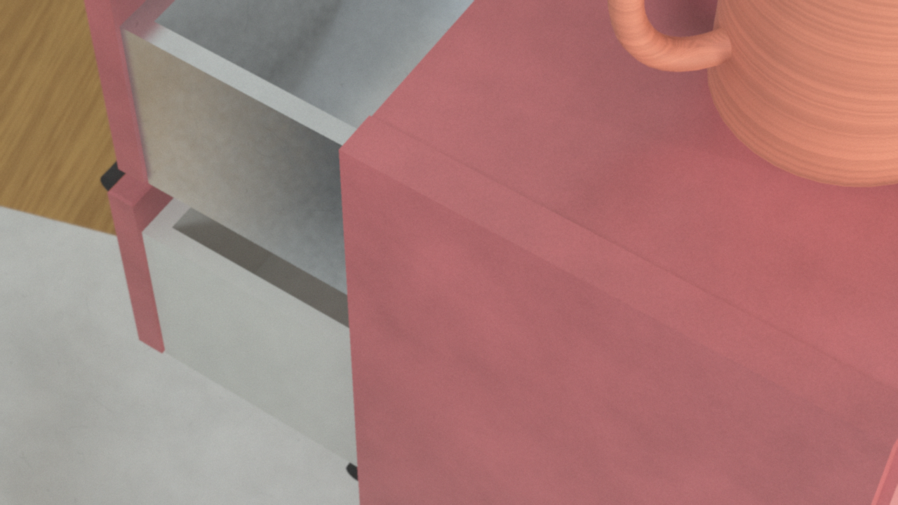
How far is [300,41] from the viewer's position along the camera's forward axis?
2.495 feet

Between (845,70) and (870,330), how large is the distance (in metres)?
0.071

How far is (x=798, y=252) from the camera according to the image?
0.563 metres

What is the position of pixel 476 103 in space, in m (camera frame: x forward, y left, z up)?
(0.593, -0.008, 0.044)

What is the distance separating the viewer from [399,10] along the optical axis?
77.2cm

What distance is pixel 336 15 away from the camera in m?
0.770

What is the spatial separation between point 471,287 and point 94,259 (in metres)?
0.760

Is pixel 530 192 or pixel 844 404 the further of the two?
pixel 530 192

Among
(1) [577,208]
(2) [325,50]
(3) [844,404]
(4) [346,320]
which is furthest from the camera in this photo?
(4) [346,320]

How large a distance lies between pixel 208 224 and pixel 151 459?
1.550 feet

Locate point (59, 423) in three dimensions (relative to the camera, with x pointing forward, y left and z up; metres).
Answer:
(1.244, 0.240, -0.105)

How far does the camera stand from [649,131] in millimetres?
587

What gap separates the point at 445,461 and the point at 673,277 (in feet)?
0.521

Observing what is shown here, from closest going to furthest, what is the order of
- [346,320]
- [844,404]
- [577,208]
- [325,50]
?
[844,404]
[577,208]
[325,50]
[346,320]

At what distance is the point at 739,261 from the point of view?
56.1 cm

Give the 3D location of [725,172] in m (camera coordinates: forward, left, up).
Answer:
(0.579, -0.079, 0.023)

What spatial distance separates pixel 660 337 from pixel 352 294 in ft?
0.409

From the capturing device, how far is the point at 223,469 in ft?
4.022

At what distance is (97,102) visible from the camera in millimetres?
2289

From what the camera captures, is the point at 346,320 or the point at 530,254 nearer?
the point at 530,254

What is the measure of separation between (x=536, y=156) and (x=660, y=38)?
5.1 cm

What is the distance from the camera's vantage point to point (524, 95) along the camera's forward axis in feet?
1.952

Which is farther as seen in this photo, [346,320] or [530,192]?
[346,320]
